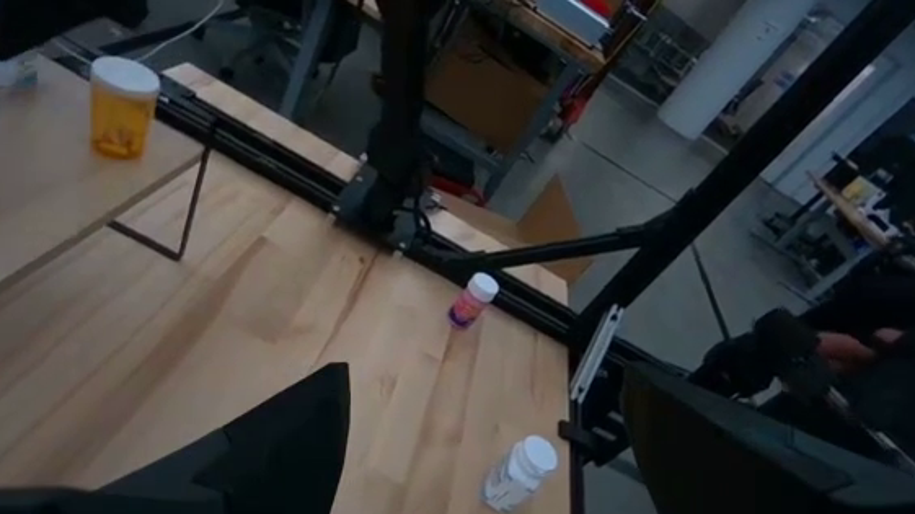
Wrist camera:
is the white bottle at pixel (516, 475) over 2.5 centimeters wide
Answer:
Yes
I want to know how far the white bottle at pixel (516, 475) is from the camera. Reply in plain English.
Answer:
The estimated depth of the white bottle at pixel (516, 475) from the camera is 20.7 inches.
